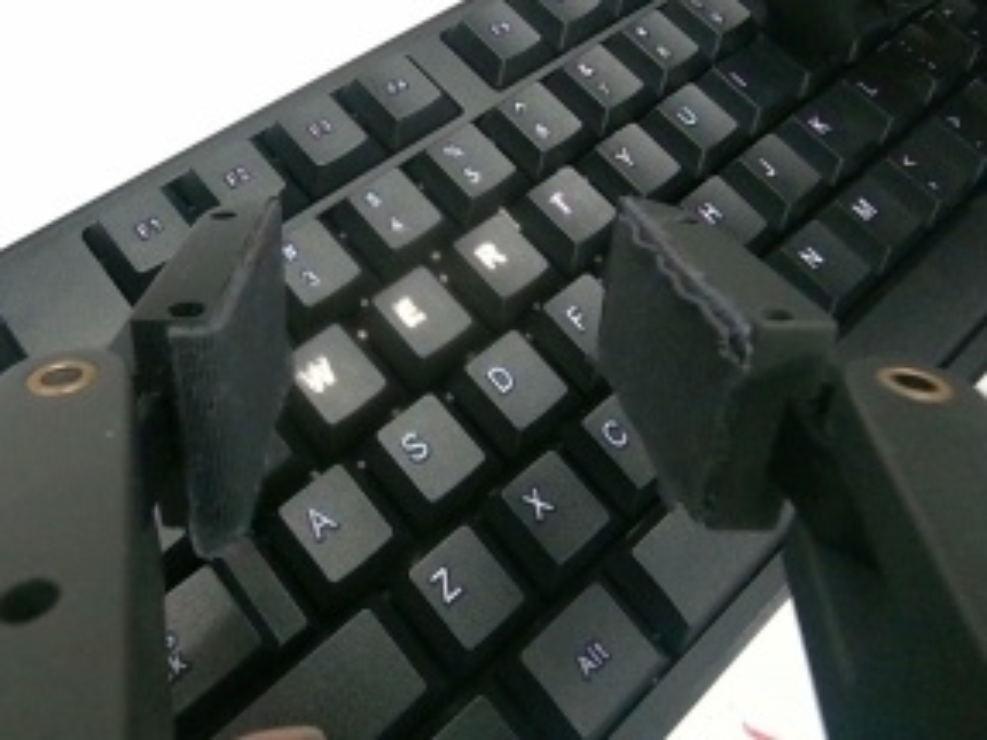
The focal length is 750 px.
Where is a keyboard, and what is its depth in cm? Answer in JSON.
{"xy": [472, 590], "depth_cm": 11.1}
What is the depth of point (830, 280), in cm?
14.2
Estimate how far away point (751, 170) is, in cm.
15.3
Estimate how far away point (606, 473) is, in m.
0.122
